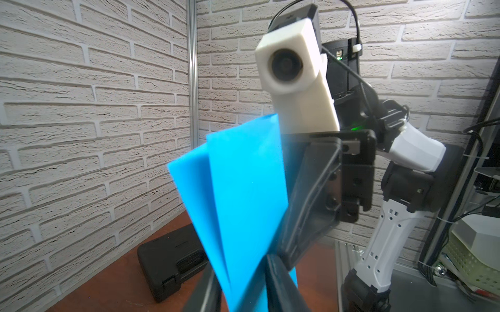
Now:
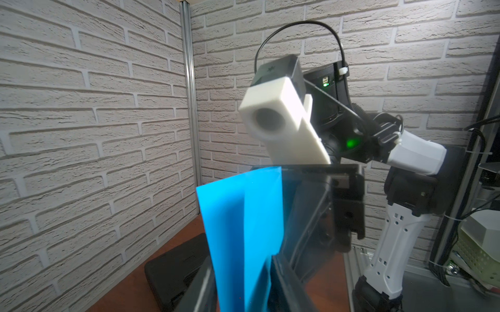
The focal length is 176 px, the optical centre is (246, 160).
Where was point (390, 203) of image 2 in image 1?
[386, 199]
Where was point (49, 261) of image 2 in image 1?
[42, 236]
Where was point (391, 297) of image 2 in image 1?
[379, 290]
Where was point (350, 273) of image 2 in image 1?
[340, 268]
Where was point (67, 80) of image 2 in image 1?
[66, 54]
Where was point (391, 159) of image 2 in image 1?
[392, 150]
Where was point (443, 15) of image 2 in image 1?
[452, 15]
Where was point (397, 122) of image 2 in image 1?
moved
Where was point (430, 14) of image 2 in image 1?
[439, 14]
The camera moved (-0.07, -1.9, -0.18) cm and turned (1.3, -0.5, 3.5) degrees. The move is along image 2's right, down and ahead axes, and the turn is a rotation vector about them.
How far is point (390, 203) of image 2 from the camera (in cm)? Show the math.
In image 1: (386, 199)
Lens distortion: small
With the camera's turn undone = (386, 199) rotated by (-1.3, 0.5, -3.5) degrees = (391, 195)
Shift in y = 195 − 203 = -8 px, too small to triangulate
Depth ≈ 38.8 cm
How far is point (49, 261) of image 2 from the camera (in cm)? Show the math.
In image 1: (42, 236)
Lens distortion: small, but non-square pixels can throw off triangulation
Depth ≈ 46.7 cm
